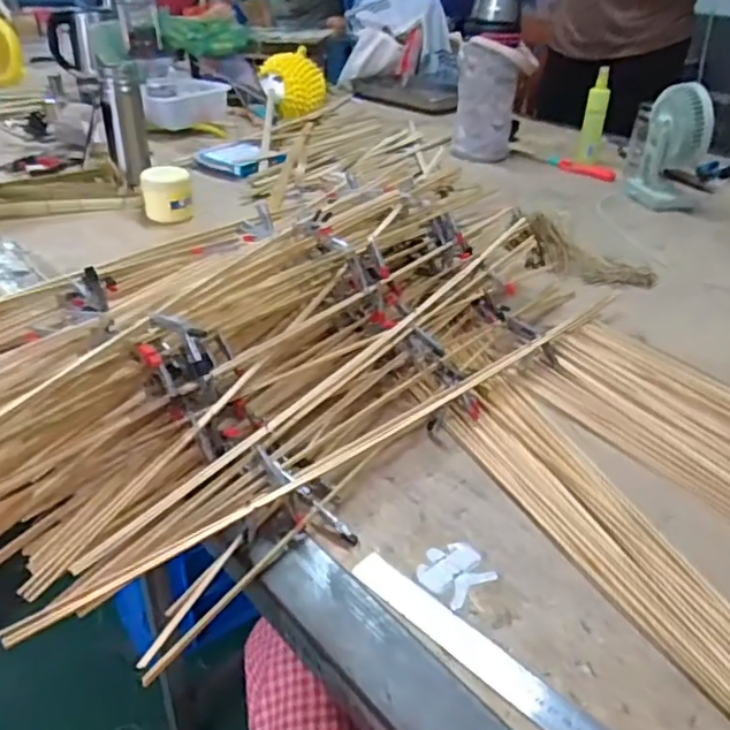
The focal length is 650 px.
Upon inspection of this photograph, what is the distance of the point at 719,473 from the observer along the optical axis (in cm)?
60.9

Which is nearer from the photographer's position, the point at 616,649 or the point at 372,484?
the point at 616,649

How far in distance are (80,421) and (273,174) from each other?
3.003 feet

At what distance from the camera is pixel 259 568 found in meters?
0.499

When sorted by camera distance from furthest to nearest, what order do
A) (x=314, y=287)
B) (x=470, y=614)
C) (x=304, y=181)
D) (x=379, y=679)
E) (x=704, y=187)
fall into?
(x=704, y=187), (x=304, y=181), (x=314, y=287), (x=470, y=614), (x=379, y=679)

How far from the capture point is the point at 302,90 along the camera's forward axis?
175.5 centimetres

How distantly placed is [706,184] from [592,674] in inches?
49.29

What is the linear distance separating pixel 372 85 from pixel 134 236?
1.282m

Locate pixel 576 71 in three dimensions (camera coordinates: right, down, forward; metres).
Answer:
(0.551, -0.764, 1.684)

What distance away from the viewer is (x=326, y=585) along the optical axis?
485 millimetres

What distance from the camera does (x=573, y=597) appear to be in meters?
0.491

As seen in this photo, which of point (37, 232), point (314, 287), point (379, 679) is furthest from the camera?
point (37, 232)

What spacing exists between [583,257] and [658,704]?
0.706 metres

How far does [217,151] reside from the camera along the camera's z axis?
1.385 metres

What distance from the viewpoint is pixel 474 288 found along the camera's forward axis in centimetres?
76.3

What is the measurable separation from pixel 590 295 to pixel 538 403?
0.997ft

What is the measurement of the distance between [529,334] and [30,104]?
4.707 ft

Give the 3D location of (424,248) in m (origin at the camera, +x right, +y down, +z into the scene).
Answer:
(0.075, -0.147, 0.813)

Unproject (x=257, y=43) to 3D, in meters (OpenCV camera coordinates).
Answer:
(-0.305, -0.910, 1.828)

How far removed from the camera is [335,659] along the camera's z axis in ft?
1.441

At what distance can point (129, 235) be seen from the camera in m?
1.021

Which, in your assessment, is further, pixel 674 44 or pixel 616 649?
pixel 674 44

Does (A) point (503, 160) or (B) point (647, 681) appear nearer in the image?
(B) point (647, 681)
